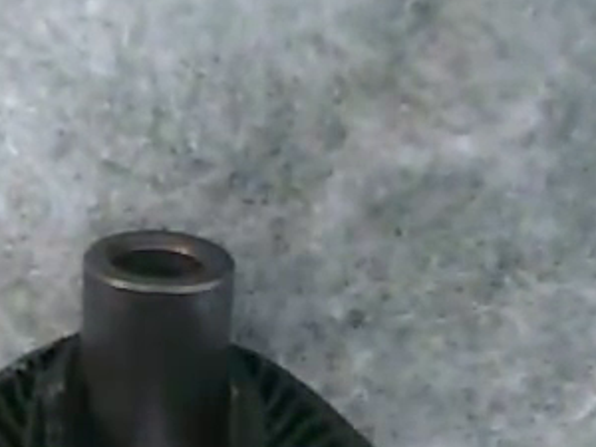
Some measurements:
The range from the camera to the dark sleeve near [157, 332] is 10.5 centimeters.
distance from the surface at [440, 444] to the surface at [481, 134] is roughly 4.8 centimeters
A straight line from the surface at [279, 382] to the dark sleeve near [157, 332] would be 1.9 centimeters long.
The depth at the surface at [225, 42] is 12.0 centimeters.
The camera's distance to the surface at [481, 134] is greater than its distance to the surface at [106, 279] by 2.1 centimeters.
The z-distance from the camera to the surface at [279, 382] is 11.6 centimeters.
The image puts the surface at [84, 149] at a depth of 12.1 centimeters.
